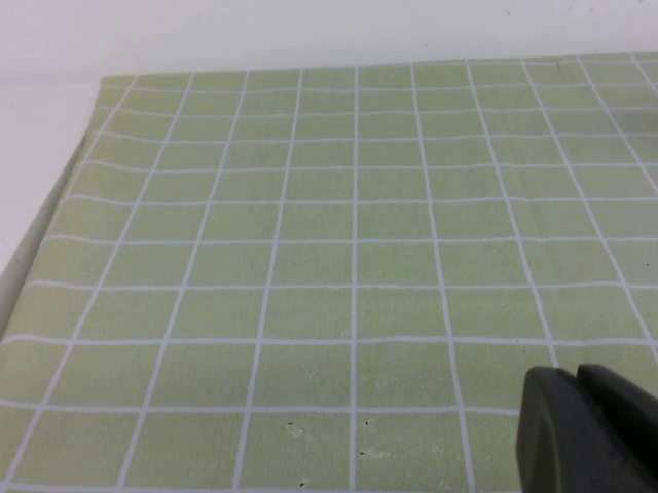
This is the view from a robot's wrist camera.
What distance is the surface at (210, 247) from the camera at? Answer in a sentence.
Answer:
The surface at (210, 247) appears at a camera distance of 15.6 inches.
What's the length of the vector from the surface at (171, 33) to the surface at (491, 283)? Answer in a sentence.
Answer:
distance from the surface at (171, 33) to the surface at (491, 283) is roughly 15.8 inches
When you look at this photo, can you tell me which of the two, the surface at (100, 231) or the surface at (114, 123), is positioned farther away from the camera that took it? Answer in a sentence.
Answer:
Between the surface at (114, 123) and the surface at (100, 231), the one that lies farther from the camera is the surface at (114, 123).
What's the camera's distance to the surface at (171, 33)? Answer in a sentence.
Answer:
The surface at (171, 33) has a depth from the camera of 23.2 inches.
Could you estimate how far the surface at (491, 283) is from the camera? Answer in a sentence.
Answer:
The camera is separated from the surface at (491, 283) by 14.3 inches.
